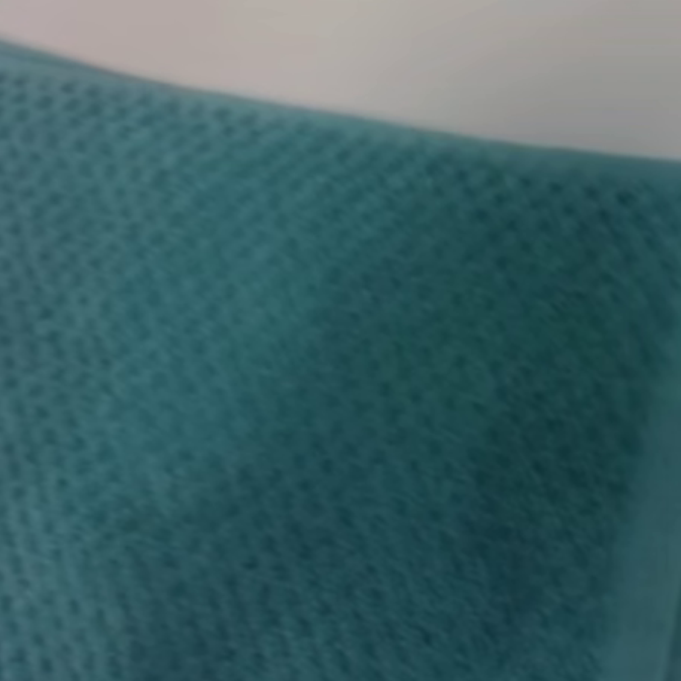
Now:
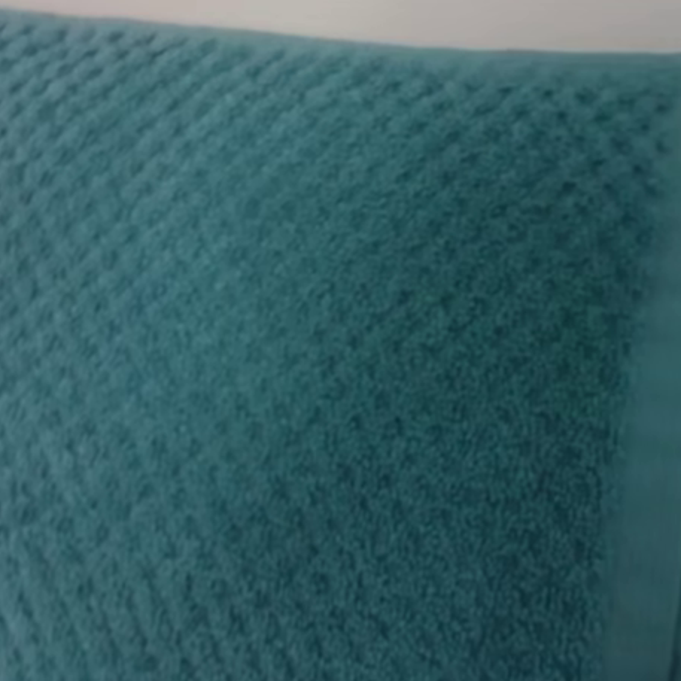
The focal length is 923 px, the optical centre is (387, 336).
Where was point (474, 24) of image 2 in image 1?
[531, 135]
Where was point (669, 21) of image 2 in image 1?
out of view
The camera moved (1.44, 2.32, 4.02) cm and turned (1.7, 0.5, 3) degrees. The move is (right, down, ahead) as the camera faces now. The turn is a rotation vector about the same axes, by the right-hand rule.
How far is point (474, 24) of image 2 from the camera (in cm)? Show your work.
In image 1: (531, 135)
Lens distortion: small
Without the rotation = (531, 135) rotated by (-1.7, -0.5, -3) degrees = (512, 157)
Disparity in y = 157 - 24 = 133 px
Pixels from centre = 157 - 336 = -179 px
Depth = (focal length * move down - pixels from centre * move ahead) / disparity = (923 * 2.32 - (-179) * 4.02) / 133 = (2141.36 - (-719.58)) / 133 = 2860.94 / 133 = 21.5 cm
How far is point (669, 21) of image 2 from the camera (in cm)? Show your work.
In image 1: out of view, so can't triangulate
Estimated depth: about 21.4 cm
